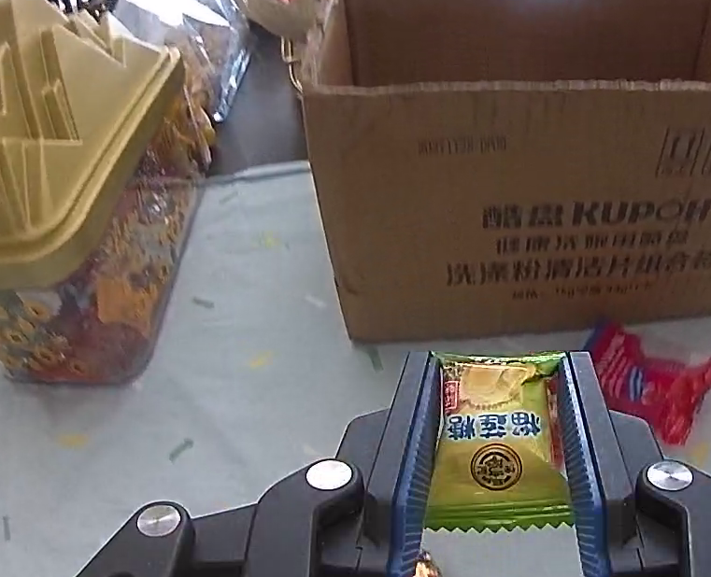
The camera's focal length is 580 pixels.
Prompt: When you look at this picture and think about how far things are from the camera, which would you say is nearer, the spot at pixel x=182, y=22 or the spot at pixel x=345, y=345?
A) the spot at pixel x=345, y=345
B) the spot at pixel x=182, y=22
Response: A) the spot at pixel x=345, y=345

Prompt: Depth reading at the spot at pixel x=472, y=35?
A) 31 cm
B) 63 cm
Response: A) 31 cm

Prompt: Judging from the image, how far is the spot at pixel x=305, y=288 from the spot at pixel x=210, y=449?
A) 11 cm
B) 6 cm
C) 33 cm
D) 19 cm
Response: A) 11 cm

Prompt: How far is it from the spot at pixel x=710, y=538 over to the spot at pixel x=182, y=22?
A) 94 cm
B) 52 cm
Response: B) 52 cm

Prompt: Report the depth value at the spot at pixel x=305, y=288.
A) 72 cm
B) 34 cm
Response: B) 34 cm

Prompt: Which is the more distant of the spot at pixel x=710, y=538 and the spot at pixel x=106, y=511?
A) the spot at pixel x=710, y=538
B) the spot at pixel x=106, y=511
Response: B) the spot at pixel x=106, y=511

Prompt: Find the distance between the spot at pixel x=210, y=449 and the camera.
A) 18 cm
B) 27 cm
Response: B) 27 cm

